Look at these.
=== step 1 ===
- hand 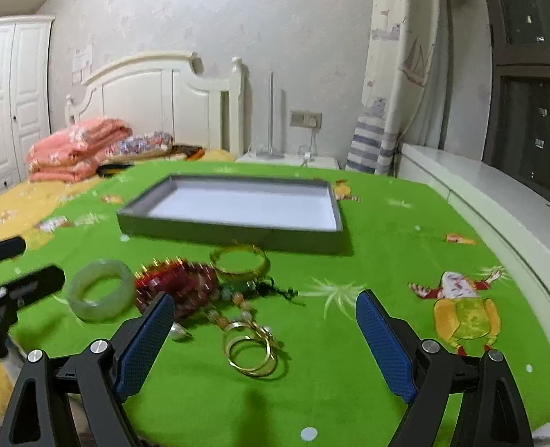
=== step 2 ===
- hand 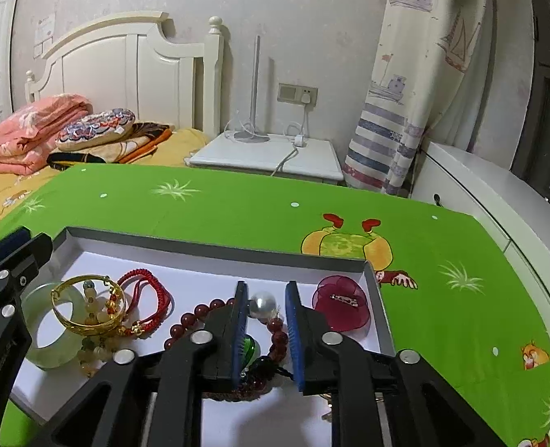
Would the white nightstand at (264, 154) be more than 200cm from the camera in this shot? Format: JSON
{"estimate": false}
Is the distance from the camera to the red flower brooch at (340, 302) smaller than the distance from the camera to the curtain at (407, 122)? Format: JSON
{"estimate": true}
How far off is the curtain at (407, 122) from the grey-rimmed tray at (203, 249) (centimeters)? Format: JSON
{"estimate_cm": 61.5}
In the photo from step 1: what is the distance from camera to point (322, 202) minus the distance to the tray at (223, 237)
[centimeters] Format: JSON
{"estimate_cm": 11.8}
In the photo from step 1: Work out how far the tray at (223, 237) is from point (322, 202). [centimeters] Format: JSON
{"estimate_cm": 18.6}
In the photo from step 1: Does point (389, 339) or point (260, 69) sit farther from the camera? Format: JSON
{"estimate": "point (260, 69)"}
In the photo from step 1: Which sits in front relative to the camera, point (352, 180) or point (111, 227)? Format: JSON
{"estimate": "point (111, 227)"}
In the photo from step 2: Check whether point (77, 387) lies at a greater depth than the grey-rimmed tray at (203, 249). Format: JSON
{"estimate": false}
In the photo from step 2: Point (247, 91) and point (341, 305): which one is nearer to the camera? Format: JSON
{"estimate": "point (341, 305)"}
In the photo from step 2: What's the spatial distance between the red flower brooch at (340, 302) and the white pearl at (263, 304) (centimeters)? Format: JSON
{"estimate_cm": 5.4}
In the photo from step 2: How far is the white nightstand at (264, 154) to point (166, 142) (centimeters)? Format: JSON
{"estimate_cm": 41.6}
